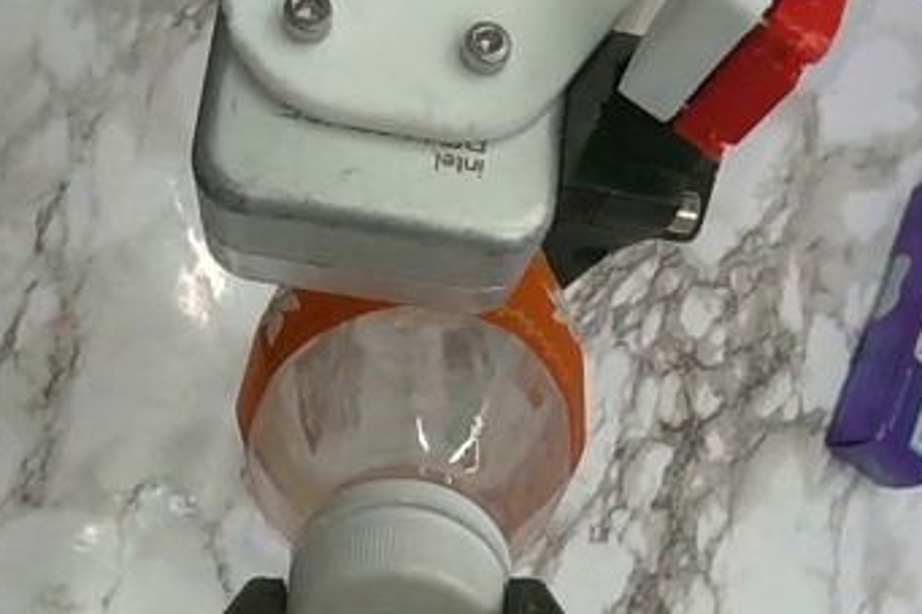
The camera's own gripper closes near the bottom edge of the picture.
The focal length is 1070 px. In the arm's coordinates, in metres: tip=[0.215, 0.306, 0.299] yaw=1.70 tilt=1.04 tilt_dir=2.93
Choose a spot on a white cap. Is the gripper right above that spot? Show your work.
White cap: pixel (398, 577)
Where the gripper would land: (401, 608)
Gap right in the image ~ -0.007 m
Gap up in the image ~ 0.005 m
Image right, in the arm's axes = (cos(yaw), sin(yaw)) = (cos(1.70), sin(1.70)) = (-0.129, 0.992)
Image up, in the arm's axes = (-sin(yaw), cos(yaw)) = (-0.992, -0.129)
Move = gap right * image right + gap up * image up = -0.007 * (-0.129, 0.992) + 0.005 * (-0.992, -0.129) = (-0.004, -0.008) m
Target = tip + move = (0.215, 0.306) + (-0.004, -0.008) = (0.211, 0.298) m
Length of the move = sqrt((-0.004)**2 + (-0.008)**2) = 0.009 m
Lined up (within 0.02 m)? 0.009 < 0.02, so yes
